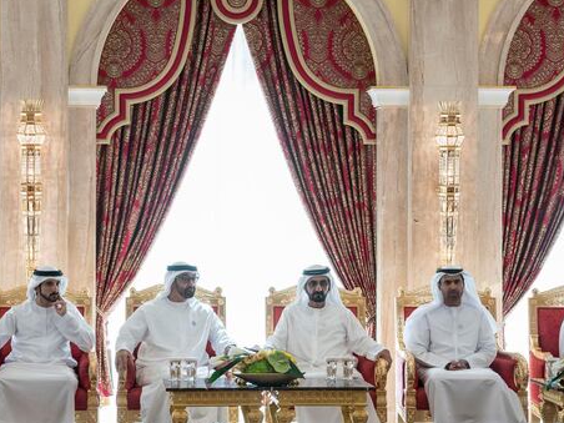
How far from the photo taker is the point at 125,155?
9135 millimetres

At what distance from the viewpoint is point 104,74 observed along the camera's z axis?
912cm

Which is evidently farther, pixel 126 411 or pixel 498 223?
pixel 498 223

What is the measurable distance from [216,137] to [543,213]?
8.27ft

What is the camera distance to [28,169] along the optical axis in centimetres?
844

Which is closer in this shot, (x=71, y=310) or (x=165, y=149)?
(x=71, y=310)

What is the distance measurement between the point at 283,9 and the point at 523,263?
8.58 ft

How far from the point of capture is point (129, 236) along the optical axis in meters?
9.09

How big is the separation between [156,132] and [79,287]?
4.30ft

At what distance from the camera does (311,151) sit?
9272mm

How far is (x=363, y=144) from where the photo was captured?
925 centimetres

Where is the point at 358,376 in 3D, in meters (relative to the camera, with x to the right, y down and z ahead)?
(0.45, 0.96, 7.22)

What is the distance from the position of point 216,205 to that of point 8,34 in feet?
6.68

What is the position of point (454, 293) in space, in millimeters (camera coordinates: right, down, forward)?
(1107, 529, 7984)

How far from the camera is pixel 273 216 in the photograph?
9.42 metres

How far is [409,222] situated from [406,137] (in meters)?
0.63

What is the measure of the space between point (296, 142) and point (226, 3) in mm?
1167

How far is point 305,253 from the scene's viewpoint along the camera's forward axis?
9.43 m

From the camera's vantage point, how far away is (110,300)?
9.08m

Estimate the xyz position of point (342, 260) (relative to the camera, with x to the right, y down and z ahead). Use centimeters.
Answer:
(45, 36, 928)

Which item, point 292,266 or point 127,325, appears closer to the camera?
point 127,325
